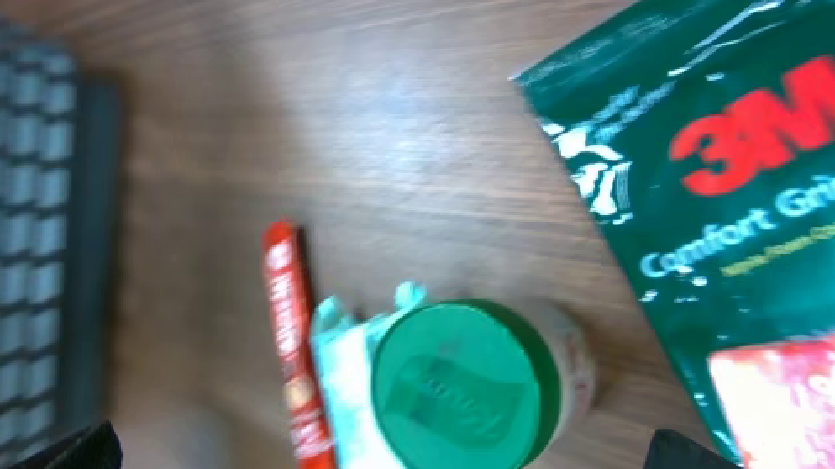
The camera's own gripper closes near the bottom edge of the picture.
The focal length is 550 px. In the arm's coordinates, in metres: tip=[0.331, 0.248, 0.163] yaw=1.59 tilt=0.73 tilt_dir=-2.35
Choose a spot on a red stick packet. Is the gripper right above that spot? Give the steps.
Red stick packet: at (283, 263)
Where the gripper would land: (540, 379)
Error right in the image ≈ -0.177 m
Error up in the image ≈ 0.044 m
Image right, in the arm's axes = (cos(yaw), sin(yaw)) = (cos(1.59), sin(1.59)) = (-0.019, 1.000)
Image up, in the arm's axes = (-sin(yaw), cos(yaw)) = (-1.000, -0.019)
Move = error right × image right + error up × image up = -0.177 × (-0.019, 1.000) + 0.044 × (-1.000, -0.019) = (-0.041, -0.178) m
Goal = tip + move = (0.331, 0.248) + (-0.041, -0.178) = (0.290, 0.070) m
Length of the move = √((-0.041)² + (-0.178)²) = 0.183 m
Lined up (within 0.02 m)? 0.183 ≥ 0.02, so no
